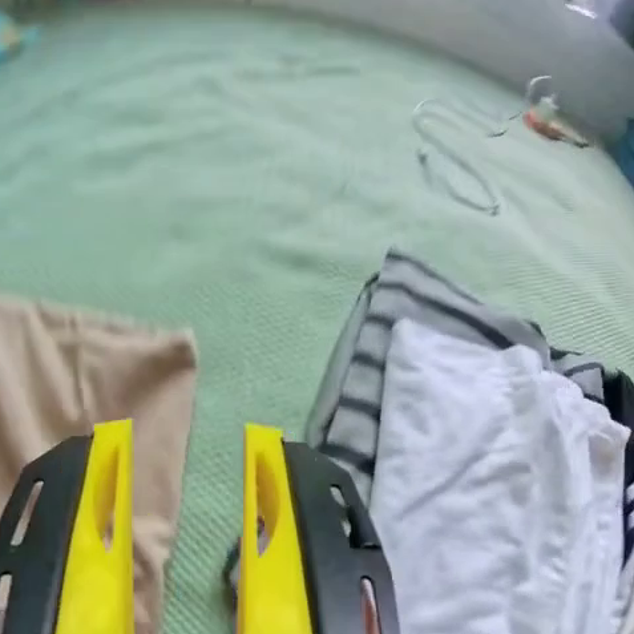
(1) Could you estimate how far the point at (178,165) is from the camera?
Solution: 37.3 cm.
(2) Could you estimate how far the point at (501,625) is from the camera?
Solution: 16.4 cm.
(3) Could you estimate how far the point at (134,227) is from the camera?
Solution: 31.2 cm.
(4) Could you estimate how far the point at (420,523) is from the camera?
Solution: 18.4 cm.
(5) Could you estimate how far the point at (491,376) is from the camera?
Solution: 23.8 cm.
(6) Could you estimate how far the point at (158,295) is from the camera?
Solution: 27.8 cm.
